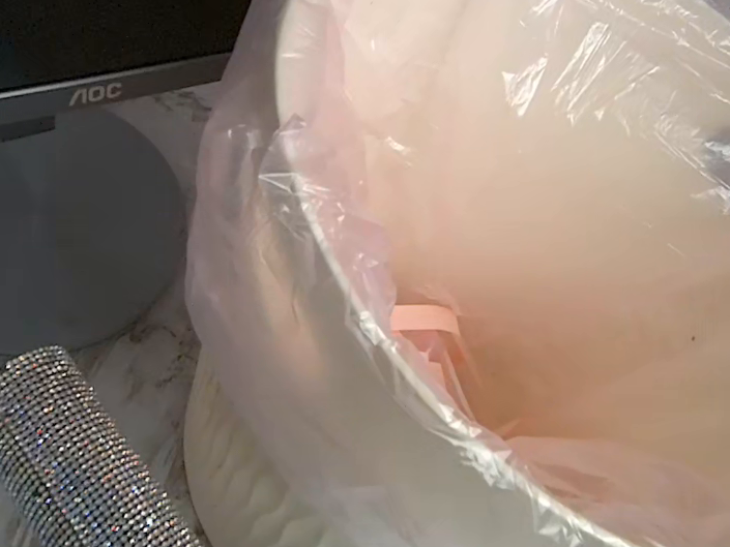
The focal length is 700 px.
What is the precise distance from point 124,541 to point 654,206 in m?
0.27

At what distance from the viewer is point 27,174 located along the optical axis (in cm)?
46.5

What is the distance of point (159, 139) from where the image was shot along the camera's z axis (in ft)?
1.74

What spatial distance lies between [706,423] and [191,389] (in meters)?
0.30

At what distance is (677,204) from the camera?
33.2 centimetres

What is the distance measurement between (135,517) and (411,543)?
0.09m

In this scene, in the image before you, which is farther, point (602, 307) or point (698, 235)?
point (602, 307)

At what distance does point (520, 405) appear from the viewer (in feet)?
1.47

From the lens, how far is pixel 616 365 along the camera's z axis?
0.39 meters

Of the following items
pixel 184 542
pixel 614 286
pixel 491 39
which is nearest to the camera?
pixel 184 542

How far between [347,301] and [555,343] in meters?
0.27

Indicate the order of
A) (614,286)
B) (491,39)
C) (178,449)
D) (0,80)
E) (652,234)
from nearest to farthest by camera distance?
(0,80) → (491,39) → (652,234) → (614,286) → (178,449)

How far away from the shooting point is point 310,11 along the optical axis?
213mm

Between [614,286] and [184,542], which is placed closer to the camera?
[184,542]

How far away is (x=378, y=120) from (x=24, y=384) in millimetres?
219

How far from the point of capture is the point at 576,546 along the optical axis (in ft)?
0.55

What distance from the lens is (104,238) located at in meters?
0.47

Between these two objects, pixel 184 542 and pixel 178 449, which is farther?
pixel 178 449

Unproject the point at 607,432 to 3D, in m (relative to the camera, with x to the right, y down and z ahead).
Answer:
(0.130, 0.080, 0.383)

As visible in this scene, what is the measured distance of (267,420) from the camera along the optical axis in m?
0.20

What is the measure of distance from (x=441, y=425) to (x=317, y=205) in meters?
0.06

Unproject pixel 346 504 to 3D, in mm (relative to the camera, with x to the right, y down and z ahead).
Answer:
(-6, 61, 201)

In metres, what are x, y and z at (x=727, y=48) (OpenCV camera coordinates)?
(0.163, -0.096, 0.315)
